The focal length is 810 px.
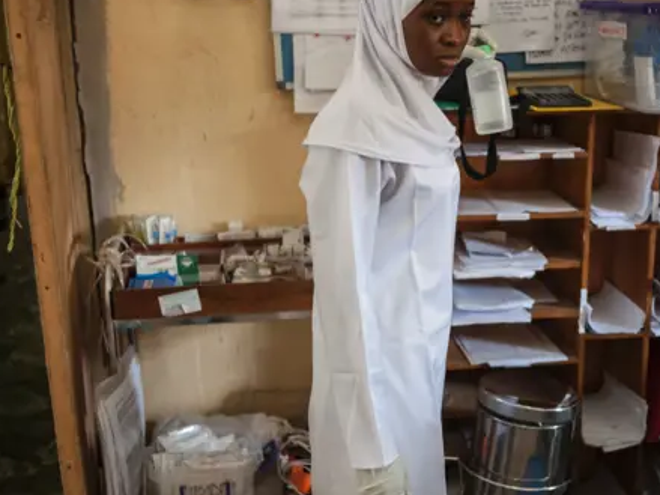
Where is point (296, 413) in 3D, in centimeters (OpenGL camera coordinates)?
(-10, -51, -253)

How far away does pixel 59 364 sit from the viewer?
1929 mm

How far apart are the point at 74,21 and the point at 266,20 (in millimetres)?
510

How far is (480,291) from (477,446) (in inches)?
16.3

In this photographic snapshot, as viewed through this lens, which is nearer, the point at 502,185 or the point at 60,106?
the point at 60,106

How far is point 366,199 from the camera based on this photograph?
1.45 meters

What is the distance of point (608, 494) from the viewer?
237 cm

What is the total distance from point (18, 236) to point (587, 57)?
2.09 metres

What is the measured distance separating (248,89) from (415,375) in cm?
104

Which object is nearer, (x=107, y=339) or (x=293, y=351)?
(x=107, y=339)

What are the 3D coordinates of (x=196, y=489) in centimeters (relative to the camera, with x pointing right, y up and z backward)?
(-35, -63, -214)

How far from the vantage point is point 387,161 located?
57.8 inches

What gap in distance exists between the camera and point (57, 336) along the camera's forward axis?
6.27 ft

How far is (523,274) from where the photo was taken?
207 centimetres

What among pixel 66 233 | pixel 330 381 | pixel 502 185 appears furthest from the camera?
pixel 502 185

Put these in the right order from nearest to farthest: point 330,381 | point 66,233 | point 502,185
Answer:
point 330,381, point 66,233, point 502,185

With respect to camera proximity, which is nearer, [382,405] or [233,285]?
[382,405]

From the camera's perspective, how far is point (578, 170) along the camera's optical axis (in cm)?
209

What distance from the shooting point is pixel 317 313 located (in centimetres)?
156

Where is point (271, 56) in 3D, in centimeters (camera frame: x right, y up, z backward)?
(-16, 53, -225)

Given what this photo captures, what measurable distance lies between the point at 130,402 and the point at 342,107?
1127 mm

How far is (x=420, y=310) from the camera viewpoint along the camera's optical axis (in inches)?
62.3

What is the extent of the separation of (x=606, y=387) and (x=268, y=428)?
1009 mm
